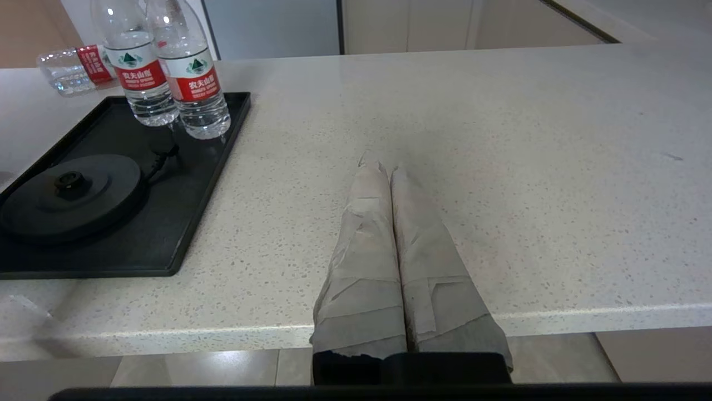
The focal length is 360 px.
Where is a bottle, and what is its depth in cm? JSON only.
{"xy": [174, 24], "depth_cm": 40.9}
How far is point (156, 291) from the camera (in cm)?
32.3
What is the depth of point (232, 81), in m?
0.62
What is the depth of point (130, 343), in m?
0.30
